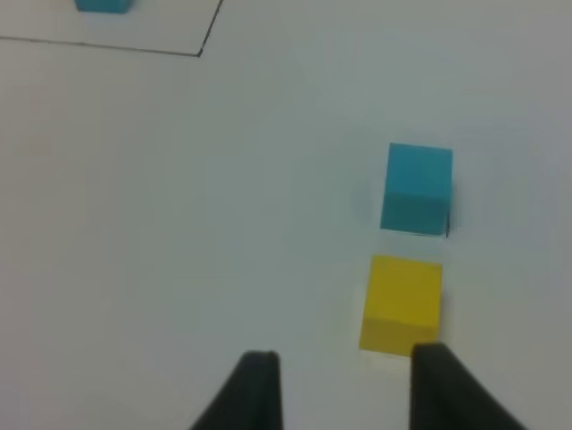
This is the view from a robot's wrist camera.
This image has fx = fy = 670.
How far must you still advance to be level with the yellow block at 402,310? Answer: ~21 cm
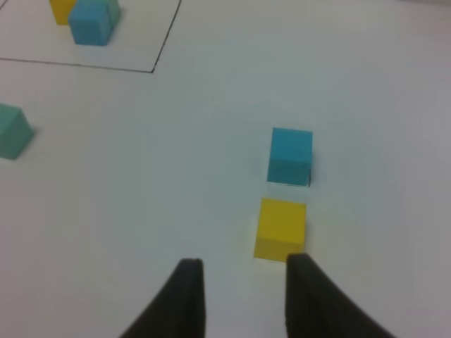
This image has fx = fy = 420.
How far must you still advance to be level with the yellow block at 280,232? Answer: ~22 cm
